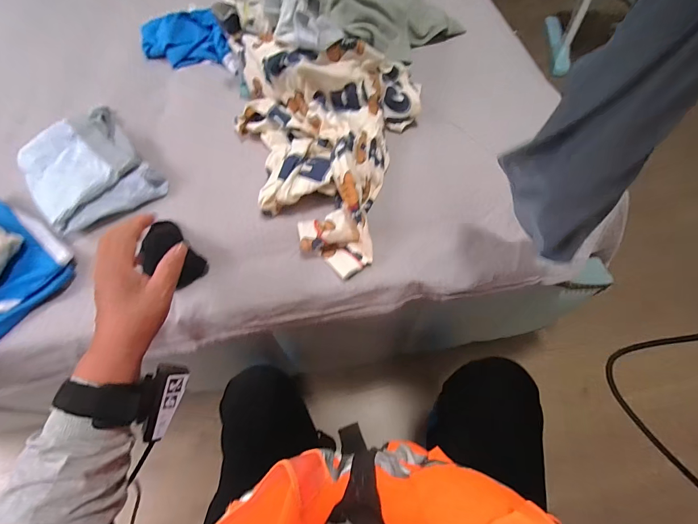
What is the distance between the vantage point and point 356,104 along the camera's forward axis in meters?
0.52

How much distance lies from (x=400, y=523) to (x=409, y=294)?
28.2 centimetres

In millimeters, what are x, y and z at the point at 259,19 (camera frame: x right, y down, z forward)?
(-147, -399, 548)

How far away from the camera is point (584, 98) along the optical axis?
0.25 m

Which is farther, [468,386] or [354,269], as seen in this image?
[468,386]

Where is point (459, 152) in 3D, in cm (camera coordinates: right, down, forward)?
(18.3, -18.2, 55.1)

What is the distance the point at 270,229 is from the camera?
0.48 metres

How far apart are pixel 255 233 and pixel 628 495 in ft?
3.37

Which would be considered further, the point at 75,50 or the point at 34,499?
the point at 75,50

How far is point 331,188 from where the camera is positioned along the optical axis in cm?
48.2

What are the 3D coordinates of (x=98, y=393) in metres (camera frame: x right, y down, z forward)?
(-0.213, 0.111, 0.283)

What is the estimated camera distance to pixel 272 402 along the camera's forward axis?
51.0 cm

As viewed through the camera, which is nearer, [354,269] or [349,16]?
[354,269]

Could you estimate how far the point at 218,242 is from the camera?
18.53 inches

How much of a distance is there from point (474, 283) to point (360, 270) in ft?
0.55

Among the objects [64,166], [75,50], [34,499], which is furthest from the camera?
[75,50]

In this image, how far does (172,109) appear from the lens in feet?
2.03

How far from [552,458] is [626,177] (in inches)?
37.17

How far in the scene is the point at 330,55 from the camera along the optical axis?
490mm

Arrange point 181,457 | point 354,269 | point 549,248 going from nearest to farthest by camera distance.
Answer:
point 549,248 → point 354,269 → point 181,457

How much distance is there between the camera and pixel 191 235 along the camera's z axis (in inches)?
18.56

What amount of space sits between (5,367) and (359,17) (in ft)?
2.29

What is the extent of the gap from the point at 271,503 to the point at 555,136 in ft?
1.17
